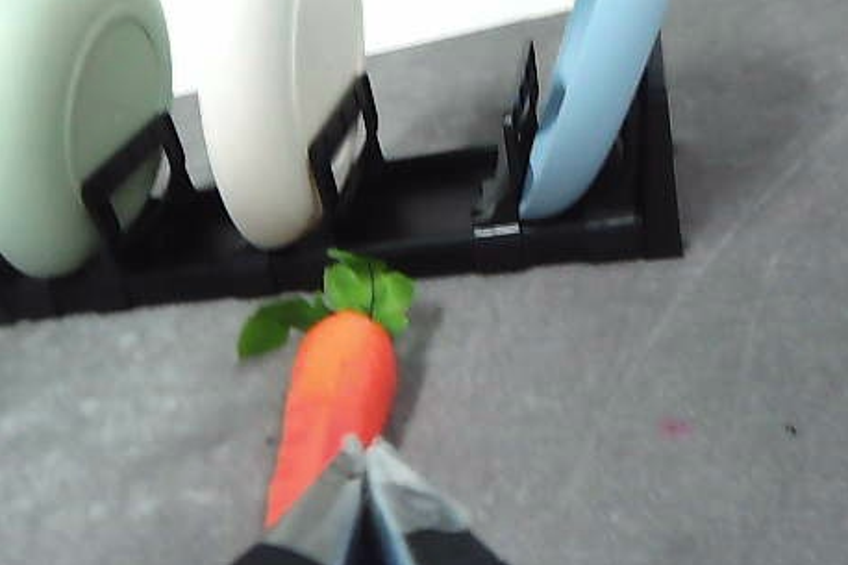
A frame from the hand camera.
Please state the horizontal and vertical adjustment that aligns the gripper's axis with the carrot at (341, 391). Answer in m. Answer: Shift 0.009 m to the left and 0.072 m down.
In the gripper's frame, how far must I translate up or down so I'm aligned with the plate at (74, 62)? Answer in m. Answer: The up/down offset of the plate at (74, 62) from the tool axis, in the gripper's frame, is 0.035 m up.
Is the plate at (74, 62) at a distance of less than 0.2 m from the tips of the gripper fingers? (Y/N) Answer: N
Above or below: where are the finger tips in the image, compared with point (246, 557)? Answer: The finger tips appear above point (246, 557) in the image.
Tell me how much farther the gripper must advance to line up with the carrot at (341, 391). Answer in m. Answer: Looks like 0.165 m.
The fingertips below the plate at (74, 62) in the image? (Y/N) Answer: Y.
